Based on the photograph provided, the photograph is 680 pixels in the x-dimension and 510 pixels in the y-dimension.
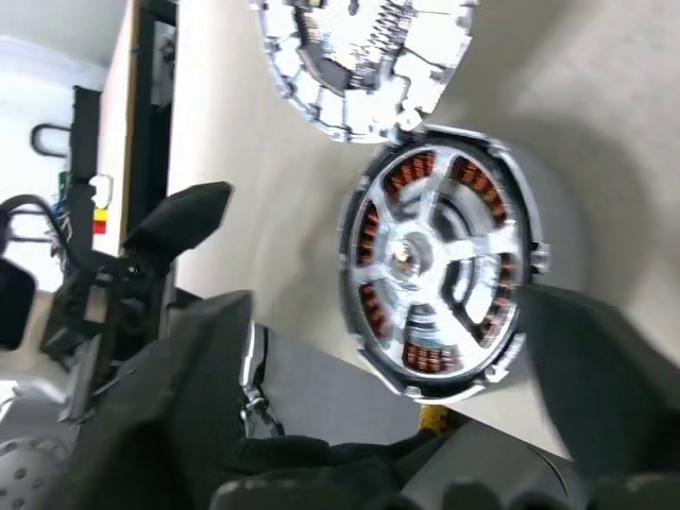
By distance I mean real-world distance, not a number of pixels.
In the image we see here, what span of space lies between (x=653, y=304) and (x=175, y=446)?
120 millimetres

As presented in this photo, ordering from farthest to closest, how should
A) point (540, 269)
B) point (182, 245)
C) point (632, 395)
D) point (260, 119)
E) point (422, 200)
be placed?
point (260, 119), point (182, 245), point (422, 200), point (540, 269), point (632, 395)

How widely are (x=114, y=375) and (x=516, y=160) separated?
184mm

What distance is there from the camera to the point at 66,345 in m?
0.187

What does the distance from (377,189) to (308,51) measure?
0.204ft

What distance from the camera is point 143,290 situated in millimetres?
218

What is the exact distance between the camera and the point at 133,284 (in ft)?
0.706

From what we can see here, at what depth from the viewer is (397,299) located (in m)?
0.156

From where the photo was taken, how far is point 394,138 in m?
0.150

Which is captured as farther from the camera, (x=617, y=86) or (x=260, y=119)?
(x=260, y=119)

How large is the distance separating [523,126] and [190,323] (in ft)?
0.406

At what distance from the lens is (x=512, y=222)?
0.383 feet

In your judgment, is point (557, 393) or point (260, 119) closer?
point (557, 393)

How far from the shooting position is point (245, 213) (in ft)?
1.107

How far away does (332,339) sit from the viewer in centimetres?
23.0

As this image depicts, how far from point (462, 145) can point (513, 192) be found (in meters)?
0.024

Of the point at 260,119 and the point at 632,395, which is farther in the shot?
the point at 260,119

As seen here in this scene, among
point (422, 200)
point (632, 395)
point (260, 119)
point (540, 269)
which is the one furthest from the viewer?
point (260, 119)

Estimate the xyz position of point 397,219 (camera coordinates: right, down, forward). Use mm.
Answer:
(23, -15, 155)

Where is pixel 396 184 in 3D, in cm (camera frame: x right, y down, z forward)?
(2.3, -2.8, 15.6)

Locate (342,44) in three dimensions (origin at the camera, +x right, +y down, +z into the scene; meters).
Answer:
(0.002, -0.080, 0.153)

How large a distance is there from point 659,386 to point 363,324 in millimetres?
115

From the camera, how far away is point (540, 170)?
12.0 cm
